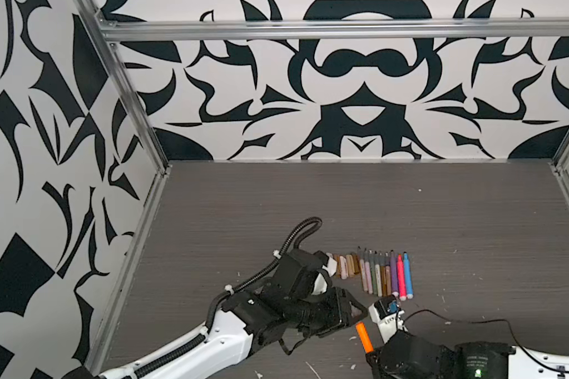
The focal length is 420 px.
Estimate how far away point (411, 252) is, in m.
1.029
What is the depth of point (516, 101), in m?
1.129
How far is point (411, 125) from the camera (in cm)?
117.8
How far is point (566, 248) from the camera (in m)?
1.085
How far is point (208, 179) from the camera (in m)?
1.245
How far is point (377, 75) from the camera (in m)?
1.062
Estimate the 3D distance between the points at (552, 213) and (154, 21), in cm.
109.6
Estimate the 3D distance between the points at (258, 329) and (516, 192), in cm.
90.3
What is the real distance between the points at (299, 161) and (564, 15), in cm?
77.0
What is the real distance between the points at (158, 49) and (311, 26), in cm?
37.0
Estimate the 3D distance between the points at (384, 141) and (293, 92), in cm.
29.6
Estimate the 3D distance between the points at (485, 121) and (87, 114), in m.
0.993
